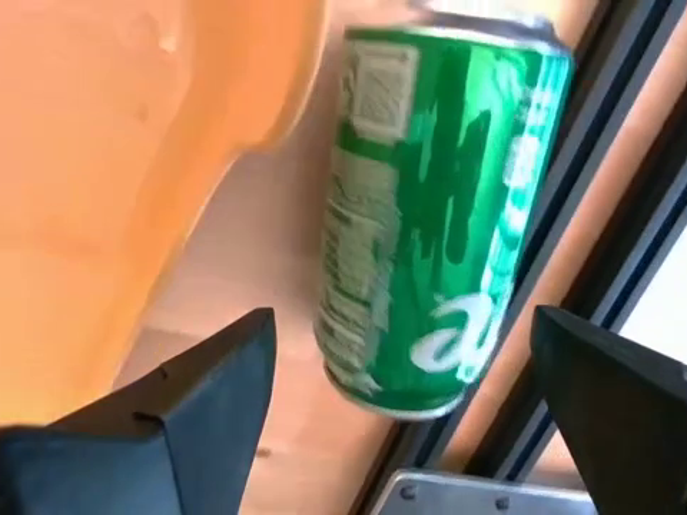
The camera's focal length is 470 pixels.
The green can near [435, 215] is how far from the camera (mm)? 113mm
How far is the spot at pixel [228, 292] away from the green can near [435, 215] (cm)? 9.9cm
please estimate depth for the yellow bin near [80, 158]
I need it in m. 0.156m
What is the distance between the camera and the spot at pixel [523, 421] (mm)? 228mm
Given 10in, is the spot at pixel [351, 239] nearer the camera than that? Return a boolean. true
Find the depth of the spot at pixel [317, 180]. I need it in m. 0.169m
